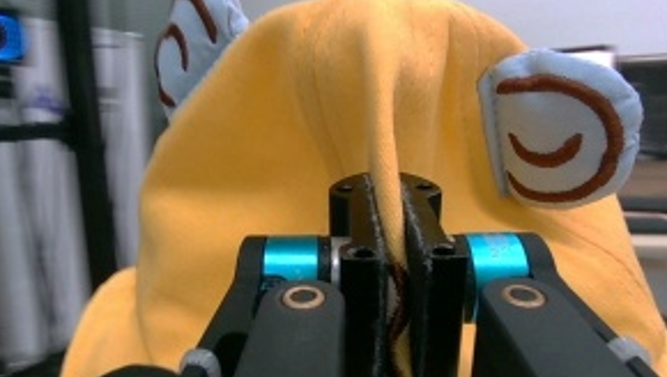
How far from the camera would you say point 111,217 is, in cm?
about 137.2 cm
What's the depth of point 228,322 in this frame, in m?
about 0.074 m
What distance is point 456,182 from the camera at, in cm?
about 16.5 cm
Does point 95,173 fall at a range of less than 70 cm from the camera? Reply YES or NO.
NO
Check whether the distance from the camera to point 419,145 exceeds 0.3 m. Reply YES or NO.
NO
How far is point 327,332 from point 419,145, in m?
about 0.101 m
